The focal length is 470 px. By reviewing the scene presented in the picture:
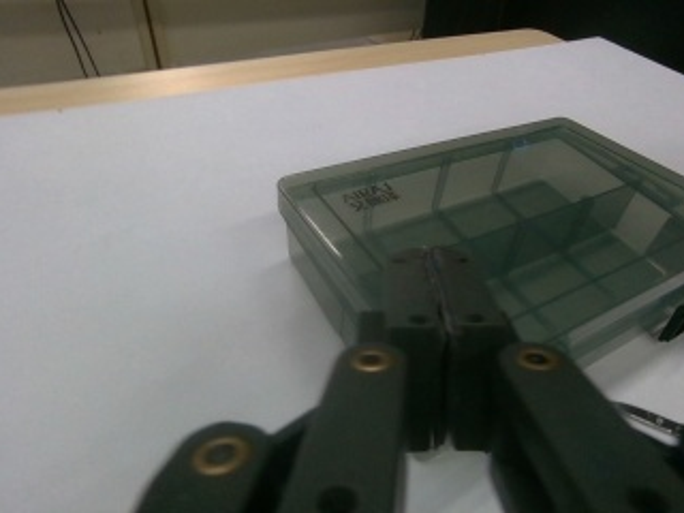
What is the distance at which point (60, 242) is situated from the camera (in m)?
0.25

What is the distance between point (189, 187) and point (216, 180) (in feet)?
0.06

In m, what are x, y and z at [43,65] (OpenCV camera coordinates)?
(-0.776, -0.501, 1.276)

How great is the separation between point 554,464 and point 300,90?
0.39 metres

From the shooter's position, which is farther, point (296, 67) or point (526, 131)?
point (296, 67)

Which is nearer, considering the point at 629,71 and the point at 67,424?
the point at 67,424

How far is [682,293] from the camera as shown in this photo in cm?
19.7

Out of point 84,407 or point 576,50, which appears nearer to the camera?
point 84,407

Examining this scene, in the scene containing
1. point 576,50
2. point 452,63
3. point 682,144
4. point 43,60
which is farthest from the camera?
point 43,60

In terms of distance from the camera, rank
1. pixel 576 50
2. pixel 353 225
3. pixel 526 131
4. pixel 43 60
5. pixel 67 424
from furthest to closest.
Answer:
pixel 43 60 → pixel 576 50 → pixel 526 131 → pixel 353 225 → pixel 67 424

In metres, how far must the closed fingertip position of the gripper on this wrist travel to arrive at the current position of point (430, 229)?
0.16

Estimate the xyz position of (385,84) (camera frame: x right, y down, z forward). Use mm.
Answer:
(40, -156, 418)

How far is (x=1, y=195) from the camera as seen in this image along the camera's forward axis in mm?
275

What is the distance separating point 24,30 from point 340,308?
55.46 inches

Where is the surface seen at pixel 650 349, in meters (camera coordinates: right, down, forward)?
(0.151, 0.046, 0.214)

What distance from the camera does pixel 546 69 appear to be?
46.9 cm

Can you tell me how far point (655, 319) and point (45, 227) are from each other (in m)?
0.31

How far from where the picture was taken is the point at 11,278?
9.08 inches

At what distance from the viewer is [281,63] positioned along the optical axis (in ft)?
1.60

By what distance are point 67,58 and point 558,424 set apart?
61.14 inches

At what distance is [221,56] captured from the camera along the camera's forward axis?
154.3cm

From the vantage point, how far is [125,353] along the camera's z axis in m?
0.20

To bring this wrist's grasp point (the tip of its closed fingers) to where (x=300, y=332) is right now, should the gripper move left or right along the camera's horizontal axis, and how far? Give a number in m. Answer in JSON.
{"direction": "left", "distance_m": 0.038}

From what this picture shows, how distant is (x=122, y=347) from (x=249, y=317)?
0.175 feet

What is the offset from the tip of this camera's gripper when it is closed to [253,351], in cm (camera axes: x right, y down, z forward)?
(-5.7, 3.4, 9.4)

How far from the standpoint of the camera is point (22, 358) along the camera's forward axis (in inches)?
7.88

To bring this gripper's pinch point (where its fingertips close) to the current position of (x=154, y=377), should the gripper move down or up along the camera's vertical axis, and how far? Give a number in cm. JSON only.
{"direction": "down", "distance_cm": 4.2}
